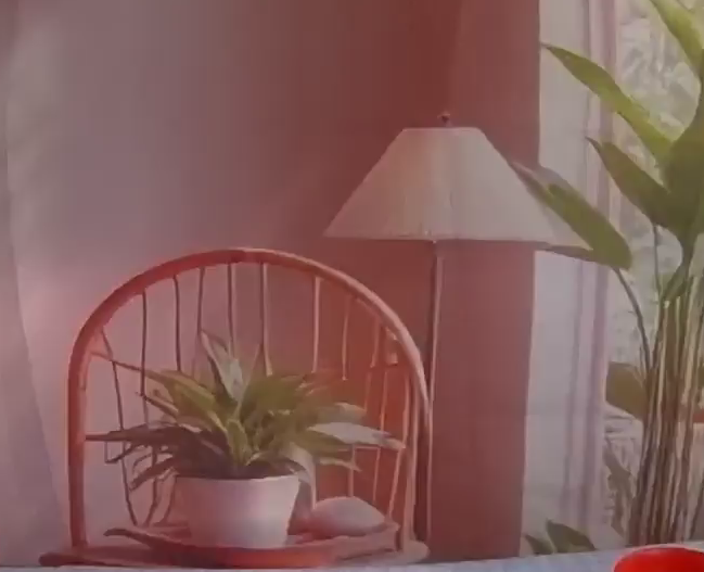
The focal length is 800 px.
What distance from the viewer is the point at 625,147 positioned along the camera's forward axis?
0.879 metres

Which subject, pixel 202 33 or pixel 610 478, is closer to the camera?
pixel 202 33

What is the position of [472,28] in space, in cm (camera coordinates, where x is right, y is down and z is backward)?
(12.4, -28.6, -85.8)

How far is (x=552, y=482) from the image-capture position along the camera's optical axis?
93.5 centimetres

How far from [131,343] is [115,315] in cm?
3.7

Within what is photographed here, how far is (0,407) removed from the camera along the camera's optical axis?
897mm

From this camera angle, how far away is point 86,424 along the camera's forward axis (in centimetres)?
90.5

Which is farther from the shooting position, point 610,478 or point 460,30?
point 610,478

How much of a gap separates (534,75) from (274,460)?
1.711 feet

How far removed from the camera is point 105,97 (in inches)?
33.82

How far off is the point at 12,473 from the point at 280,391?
0.347 meters

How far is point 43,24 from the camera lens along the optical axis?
84.7 centimetres

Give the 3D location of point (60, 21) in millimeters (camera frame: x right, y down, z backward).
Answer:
(-329, -310, -847)

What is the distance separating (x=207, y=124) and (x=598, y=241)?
44.9 centimetres

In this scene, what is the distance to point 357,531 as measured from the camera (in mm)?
933

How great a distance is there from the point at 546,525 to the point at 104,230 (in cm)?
62.7

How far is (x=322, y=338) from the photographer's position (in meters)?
0.898

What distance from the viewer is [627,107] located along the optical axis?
873 millimetres

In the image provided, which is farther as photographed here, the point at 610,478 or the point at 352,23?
the point at 610,478

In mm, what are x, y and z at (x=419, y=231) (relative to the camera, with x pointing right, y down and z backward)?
(72, -59, -884)

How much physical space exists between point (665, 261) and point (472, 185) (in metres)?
0.243
